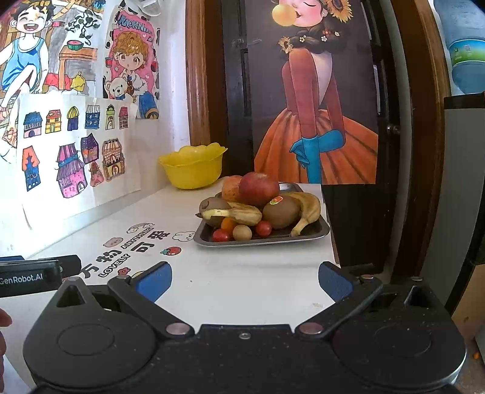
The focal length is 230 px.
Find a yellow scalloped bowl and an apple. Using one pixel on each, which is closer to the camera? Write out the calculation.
Yellow scalloped bowl: at (194, 167), depth ≈ 60.6 cm
Apple: at (258, 189), depth ≈ 37.6 cm
Compare the depths: 37.6 < 60.6
Answer: apple
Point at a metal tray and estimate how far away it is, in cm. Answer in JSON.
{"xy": [317, 230], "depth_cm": 33.6}
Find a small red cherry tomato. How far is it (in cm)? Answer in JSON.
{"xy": [263, 227], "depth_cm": 34.0}
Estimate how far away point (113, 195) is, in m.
0.502
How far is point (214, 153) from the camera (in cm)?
73.8
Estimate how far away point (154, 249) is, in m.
0.327
